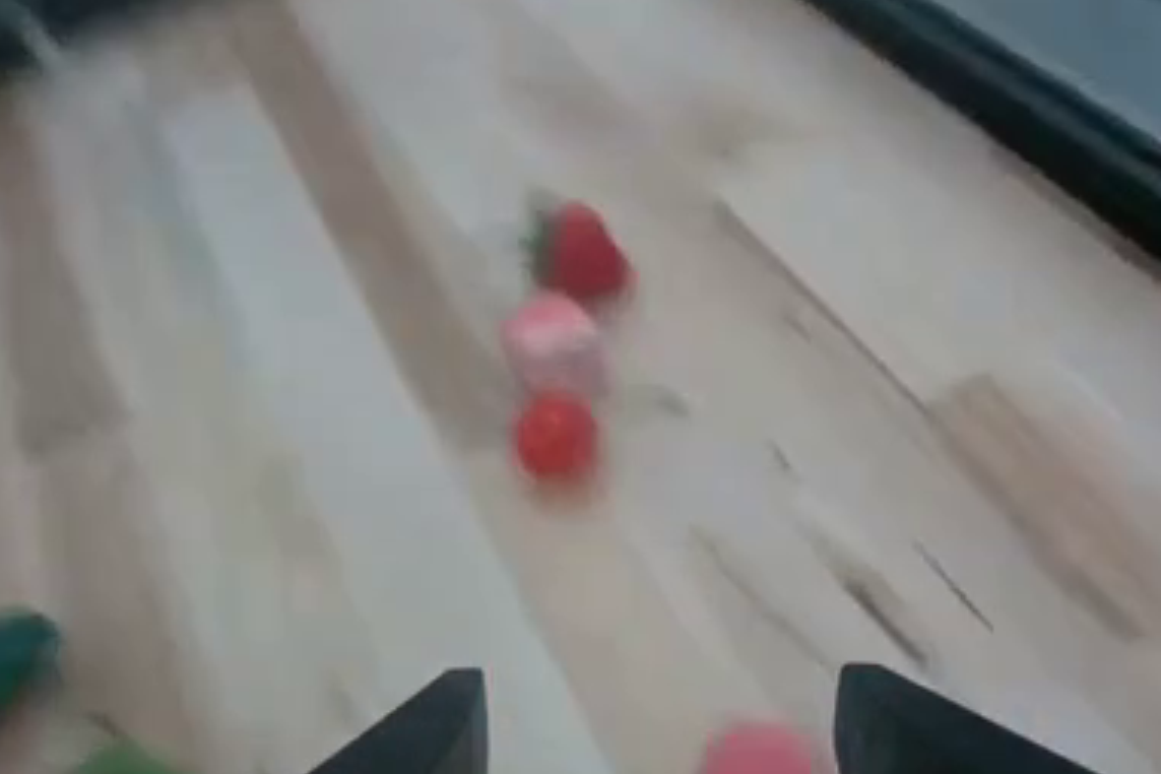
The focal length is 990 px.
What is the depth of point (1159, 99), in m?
0.350
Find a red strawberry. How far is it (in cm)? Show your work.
Location: (577, 263)
Opposite edges: (528, 252), (623, 252)
Span in the image = 623 - 528 = 95 px
Physical span ≈ 3.1 cm
Depth = focal length · physical span / span in the image = 990 · 3.1 / 95 = 32.3 cm
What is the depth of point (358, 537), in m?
0.298
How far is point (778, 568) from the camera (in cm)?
26.9
